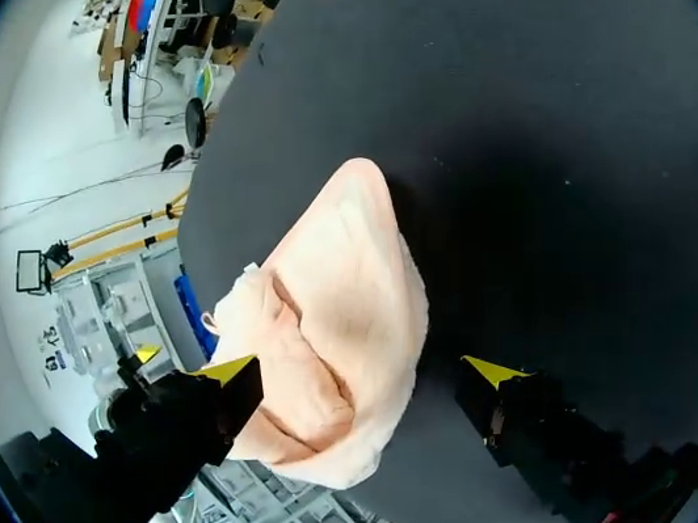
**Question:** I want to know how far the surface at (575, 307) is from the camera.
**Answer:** 8.1 cm

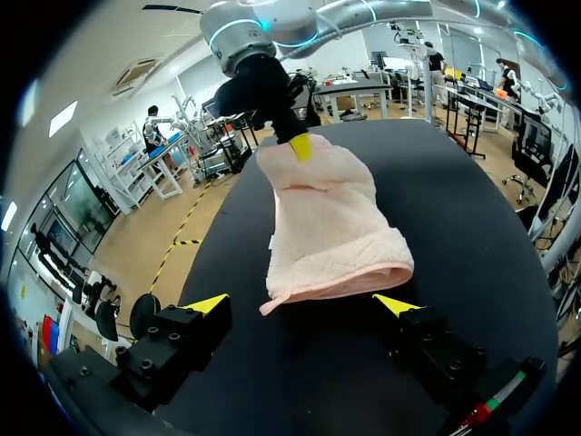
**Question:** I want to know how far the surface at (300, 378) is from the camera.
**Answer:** 16.8 cm

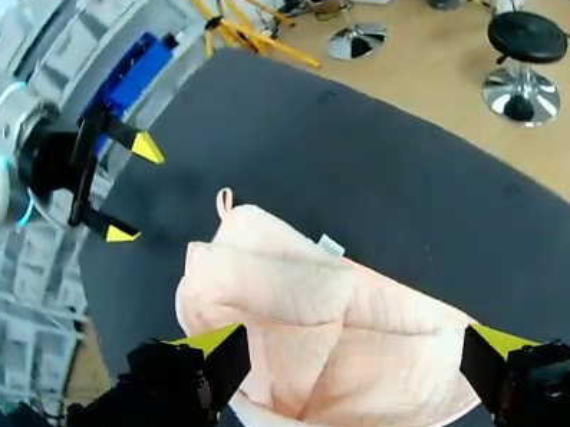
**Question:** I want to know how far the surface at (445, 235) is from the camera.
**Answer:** 26.0 cm

